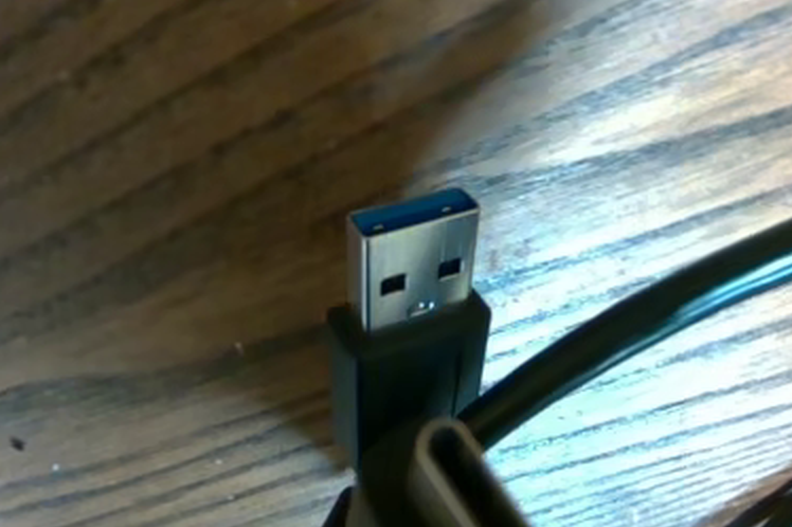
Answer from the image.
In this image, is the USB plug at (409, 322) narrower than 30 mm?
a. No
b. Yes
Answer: b
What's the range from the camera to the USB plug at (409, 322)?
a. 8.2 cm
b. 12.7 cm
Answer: a
